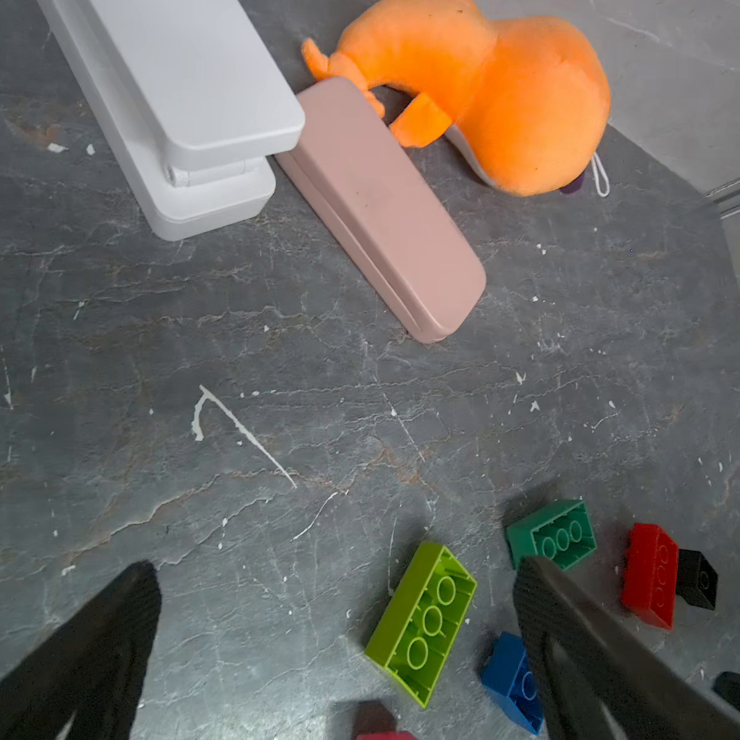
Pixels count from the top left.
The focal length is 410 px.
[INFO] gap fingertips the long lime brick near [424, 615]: 0.146 m.
